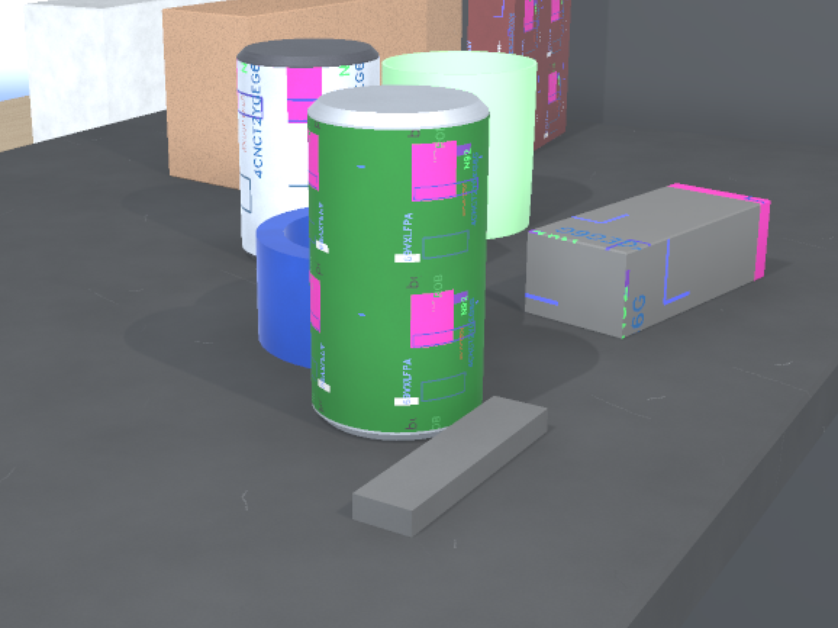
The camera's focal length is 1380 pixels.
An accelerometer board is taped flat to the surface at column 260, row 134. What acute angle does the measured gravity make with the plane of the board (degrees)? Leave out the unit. 0
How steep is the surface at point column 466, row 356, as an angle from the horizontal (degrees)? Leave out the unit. 90
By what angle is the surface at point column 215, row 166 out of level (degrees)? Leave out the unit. 90
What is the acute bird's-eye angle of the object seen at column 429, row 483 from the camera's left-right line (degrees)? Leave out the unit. 59
